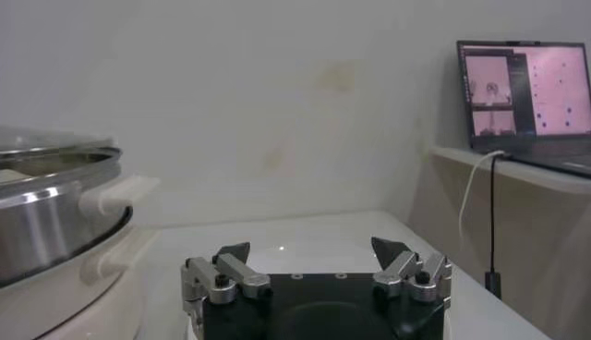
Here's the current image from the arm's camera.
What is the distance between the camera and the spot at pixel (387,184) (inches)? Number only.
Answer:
30.1
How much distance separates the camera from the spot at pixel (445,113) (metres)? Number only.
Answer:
0.756
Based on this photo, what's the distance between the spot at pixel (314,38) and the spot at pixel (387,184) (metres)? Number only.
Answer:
0.386
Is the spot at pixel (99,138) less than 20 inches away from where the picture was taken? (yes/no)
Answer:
No.
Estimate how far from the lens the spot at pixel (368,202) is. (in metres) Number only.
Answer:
0.766
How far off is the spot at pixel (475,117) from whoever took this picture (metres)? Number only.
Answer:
0.679
